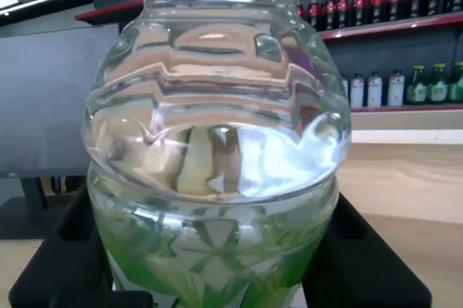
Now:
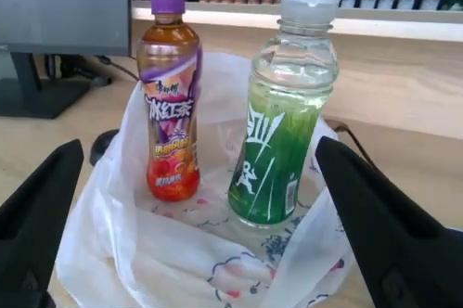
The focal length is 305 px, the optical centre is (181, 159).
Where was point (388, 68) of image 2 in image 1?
[371, 162]
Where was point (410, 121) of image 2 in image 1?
[407, 209]
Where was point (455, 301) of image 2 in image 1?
on the gripper
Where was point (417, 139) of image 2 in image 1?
[419, 228]
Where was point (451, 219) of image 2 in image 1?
out of view
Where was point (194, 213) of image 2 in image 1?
out of view
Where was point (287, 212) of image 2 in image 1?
out of view
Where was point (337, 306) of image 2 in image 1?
out of view
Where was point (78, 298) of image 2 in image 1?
out of view
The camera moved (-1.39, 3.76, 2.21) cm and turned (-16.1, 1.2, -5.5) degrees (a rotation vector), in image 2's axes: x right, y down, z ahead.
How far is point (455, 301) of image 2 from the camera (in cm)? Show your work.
Match in image 1: it moves with the camera, so can't triangulate
Depth ≈ 6.2 cm
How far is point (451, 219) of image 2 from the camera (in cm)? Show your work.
Match in image 1: out of view, so can't triangulate
Depth ≈ 33.9 cm
